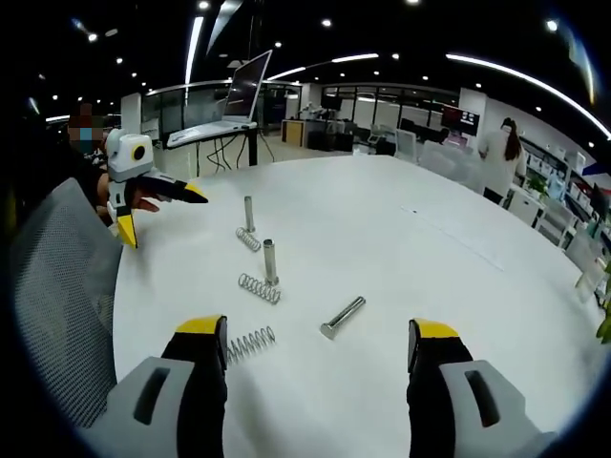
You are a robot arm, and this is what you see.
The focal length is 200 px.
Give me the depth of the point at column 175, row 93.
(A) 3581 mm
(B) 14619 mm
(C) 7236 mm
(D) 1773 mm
(A) 3581 mm

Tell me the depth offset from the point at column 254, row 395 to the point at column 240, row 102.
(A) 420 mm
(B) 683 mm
(A) 420 mm

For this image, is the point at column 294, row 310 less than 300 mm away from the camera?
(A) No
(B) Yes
(B) Yes

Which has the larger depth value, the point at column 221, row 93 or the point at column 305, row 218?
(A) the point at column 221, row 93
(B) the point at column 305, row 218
(A) the point at column 221, row 93

